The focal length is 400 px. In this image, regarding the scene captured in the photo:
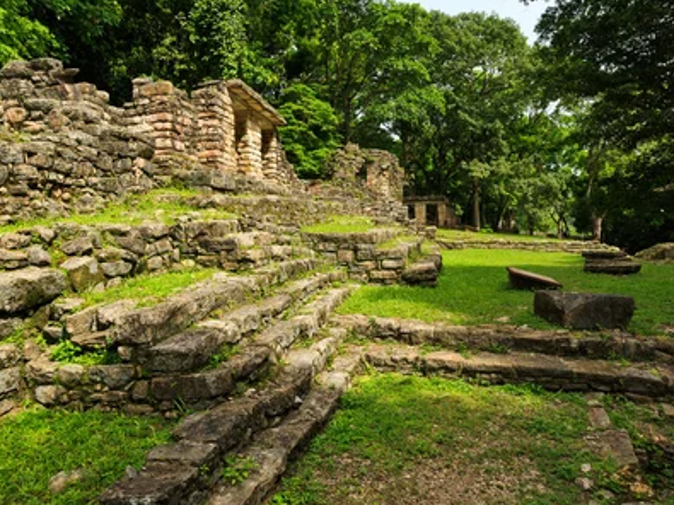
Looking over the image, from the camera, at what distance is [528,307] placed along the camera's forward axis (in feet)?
20.7

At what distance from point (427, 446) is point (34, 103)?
810cm

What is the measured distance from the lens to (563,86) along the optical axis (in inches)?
457

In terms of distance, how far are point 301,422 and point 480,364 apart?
225 cm

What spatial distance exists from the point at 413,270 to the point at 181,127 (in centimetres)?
604

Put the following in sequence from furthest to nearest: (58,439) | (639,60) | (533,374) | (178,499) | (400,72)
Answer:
(400,72), (639,60), (533,374), (58,439), (178,499)

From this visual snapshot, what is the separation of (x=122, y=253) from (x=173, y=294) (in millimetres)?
1083

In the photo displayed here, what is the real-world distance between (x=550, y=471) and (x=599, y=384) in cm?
167

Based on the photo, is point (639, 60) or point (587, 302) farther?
point (639, 60)

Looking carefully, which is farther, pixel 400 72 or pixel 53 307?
pixel 400 72

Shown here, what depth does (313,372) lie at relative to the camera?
422 cm

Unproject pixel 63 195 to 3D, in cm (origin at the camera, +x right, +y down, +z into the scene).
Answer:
(-393, -83, 561)

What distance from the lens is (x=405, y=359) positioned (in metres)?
4.88

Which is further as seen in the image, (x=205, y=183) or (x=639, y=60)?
(x=639, y=60)

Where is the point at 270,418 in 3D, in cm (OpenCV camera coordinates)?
(-57, 141, 349)

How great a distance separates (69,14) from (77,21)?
40cm

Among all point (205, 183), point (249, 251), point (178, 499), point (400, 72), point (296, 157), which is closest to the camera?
point (178, 499)

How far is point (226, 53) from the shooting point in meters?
14.4

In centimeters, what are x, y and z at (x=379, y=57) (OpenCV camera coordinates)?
(259, -1208, 2415)

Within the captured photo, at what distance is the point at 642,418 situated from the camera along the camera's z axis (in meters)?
3.85

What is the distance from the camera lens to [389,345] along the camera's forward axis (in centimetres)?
531

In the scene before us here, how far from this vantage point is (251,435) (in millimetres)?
3218

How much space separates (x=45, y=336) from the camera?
11.9ft
